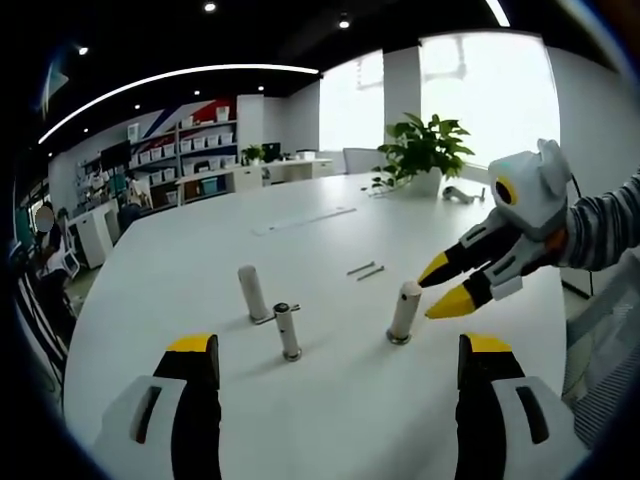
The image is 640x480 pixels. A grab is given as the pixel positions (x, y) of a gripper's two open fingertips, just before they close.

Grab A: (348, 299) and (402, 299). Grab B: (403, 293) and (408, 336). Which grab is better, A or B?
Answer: B

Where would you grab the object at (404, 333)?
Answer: [[384, 307], [426, 317]]

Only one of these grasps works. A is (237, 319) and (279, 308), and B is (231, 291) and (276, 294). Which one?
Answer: B

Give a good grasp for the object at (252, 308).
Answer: [[234, 299], [271, 289]]

